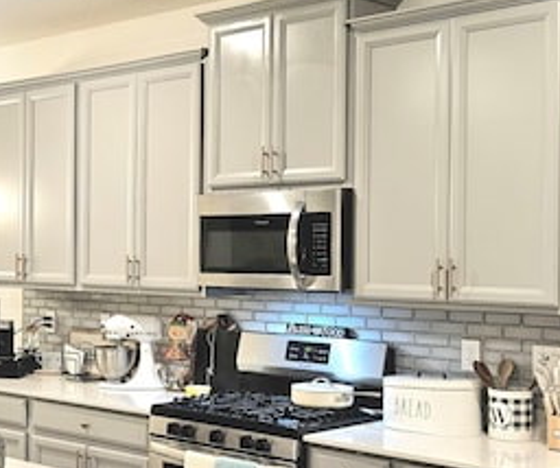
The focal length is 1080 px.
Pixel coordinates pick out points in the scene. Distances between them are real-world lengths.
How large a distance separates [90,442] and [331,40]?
1926 millimetres

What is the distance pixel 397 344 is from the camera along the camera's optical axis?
437 cm

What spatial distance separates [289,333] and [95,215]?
1.12 metres

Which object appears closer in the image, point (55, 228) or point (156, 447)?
point (156, 447)

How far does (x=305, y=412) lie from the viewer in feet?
13.6

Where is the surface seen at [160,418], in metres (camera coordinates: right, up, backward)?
(-0.47, -0.73, -4.22)

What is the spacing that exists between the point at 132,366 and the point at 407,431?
1.68 m

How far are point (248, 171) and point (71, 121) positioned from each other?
1182 millimetres

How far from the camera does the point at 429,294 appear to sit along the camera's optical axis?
391 centimetres

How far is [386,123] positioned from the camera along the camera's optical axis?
159 inches

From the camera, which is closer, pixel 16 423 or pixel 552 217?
pixel 552 217

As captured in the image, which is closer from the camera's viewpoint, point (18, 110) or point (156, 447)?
point (156, 447)

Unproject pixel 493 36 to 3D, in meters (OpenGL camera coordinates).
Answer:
(0.70, 0.66, -3.79)

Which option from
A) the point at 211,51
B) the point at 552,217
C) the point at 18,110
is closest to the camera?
the point at 552,217

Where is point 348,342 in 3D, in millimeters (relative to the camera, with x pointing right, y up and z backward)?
(272, -438, -4428)

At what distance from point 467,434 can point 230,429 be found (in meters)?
0.84

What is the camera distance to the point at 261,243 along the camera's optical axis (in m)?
4.36

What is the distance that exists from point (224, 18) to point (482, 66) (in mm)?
1145

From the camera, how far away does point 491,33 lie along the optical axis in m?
3.79

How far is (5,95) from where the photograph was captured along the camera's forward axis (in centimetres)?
546

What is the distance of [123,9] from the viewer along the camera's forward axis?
5.20 m

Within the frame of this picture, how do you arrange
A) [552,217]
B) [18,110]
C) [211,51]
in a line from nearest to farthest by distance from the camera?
[552,217] → [211,51] → [18,110]

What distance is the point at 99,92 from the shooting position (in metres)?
5.02
